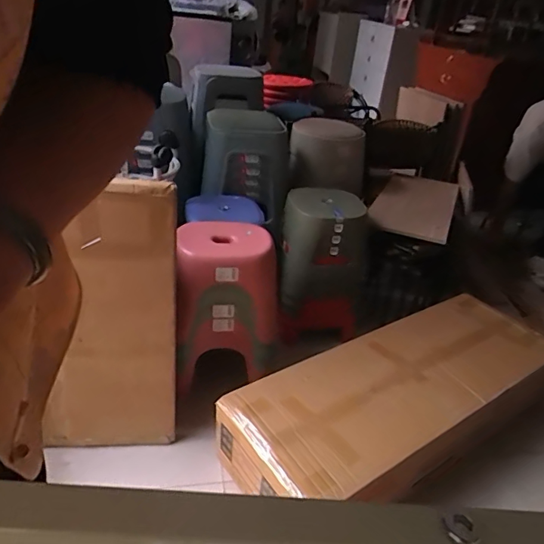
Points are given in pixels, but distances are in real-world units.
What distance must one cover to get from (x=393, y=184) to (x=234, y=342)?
4.631ft

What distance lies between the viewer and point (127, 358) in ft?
3.720

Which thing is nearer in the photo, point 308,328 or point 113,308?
point 113,308

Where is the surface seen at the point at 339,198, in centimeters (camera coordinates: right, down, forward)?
(22.7, -24.8, 160.6)

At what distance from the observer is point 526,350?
145.4 centimetres

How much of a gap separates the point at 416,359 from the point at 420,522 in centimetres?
135.9

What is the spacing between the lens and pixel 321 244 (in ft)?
5.212

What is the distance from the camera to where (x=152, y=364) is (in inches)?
45.84

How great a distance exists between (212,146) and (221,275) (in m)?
0.759

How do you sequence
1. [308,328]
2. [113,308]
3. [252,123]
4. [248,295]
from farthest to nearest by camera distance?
[252,123] > [308,328] > [248,295] > [113,308]

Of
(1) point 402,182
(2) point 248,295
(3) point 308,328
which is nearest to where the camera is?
(2) point 248,295

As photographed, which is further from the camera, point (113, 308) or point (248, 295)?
point (248, 295)

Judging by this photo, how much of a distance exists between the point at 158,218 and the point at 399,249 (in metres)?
0.995

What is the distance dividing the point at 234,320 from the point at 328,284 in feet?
1.404

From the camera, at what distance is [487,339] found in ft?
4.919

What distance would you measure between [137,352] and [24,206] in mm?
972

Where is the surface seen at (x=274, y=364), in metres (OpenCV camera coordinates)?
(0.006, 0.274, 1.409)

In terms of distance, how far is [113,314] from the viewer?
1094 millimetres

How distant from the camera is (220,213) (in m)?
1.637

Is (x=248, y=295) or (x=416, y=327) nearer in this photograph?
(x=248, y=295)

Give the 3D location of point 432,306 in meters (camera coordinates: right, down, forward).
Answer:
(0.564, 0.122, 1.662)

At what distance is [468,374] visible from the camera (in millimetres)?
1354

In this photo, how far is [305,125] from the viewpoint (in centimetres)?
206.7
